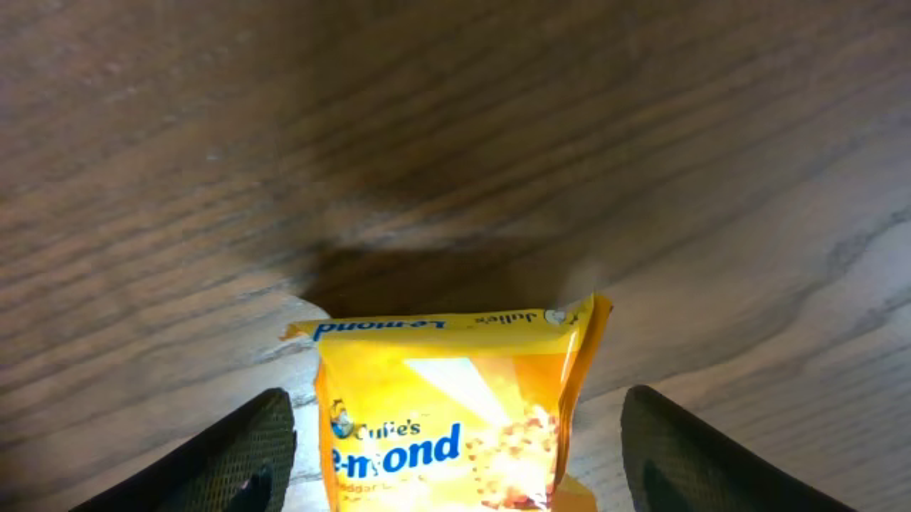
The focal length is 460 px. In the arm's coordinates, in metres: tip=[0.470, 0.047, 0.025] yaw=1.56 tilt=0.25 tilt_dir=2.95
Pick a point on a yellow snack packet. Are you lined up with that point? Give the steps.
Yellow snack packet: pixel (449, 413)
Spot straight below the gripper: (449, 402)
Error right in the picture ≈ 0.000 m
Error up in the picture ≈ -0.002 m
Picture right, in the arm's axes = (cos(yaw), sin(yaw)) = (cos(1.56), sin(1.56)) = (0.011, 1.000)
Picture up, in the arm's axes = (-sin(yaw), cos(yaw)) = (-1.000, 0.011)
Move = error right × picture right + error up × picture up = 0.000 × (0.011, 1.000) + (-0.002) × (-1.000, 0.011) = (0.002, 0.000) m
Goal = tip + move = (0.470, 0.047) + (0.002, 0.000) = (0.472, 0.047) m
Distance to move = √(0.002² + 0.000²) = 0.002 m
Lined up (within 0.02 m)? 0.002 < 0.02, so yes
